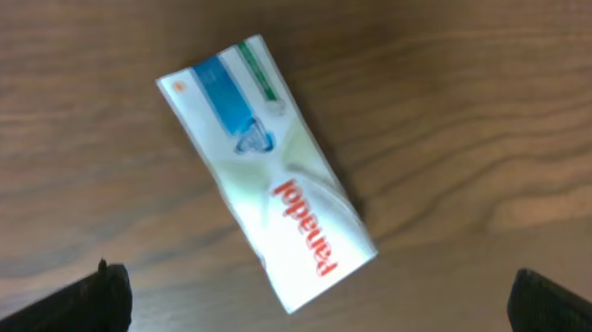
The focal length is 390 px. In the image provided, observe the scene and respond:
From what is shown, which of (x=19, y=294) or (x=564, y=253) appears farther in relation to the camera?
(x=564, y=253)

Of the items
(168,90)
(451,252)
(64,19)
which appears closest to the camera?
(168,90)

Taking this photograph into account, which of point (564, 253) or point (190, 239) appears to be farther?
point (564, 253)

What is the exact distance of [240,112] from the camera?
0.173m

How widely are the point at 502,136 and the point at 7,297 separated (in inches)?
10.76

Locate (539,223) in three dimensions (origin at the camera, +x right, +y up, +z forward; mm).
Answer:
(151, -36, 229)

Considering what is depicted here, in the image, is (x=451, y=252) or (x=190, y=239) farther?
(x=451, y=252)

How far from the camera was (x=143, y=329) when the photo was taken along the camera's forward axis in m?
0.193

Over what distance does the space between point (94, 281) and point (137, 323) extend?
0.125m

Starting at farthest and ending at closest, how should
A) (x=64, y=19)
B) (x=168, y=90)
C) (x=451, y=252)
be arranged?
(x=451, y=252), (x=64, y=19), (x=168, y=90)

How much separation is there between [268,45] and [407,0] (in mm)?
87

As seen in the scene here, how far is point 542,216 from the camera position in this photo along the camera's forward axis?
0.230m

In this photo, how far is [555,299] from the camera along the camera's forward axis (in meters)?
0.075

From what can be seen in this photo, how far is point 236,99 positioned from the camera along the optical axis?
0.173 m

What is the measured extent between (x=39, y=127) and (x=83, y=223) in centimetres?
5.0

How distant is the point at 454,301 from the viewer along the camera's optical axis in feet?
0.719

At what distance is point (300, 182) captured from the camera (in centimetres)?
17.6

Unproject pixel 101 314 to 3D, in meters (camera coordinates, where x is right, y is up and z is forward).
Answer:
(-0.042, -0.033, 0.087)

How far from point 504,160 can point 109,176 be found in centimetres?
22.1

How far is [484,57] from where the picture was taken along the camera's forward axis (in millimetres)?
226

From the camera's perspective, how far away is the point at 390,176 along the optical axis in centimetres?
21.4

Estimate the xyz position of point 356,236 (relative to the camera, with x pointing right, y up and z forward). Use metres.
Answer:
(0.029, -0.034, 0.183)
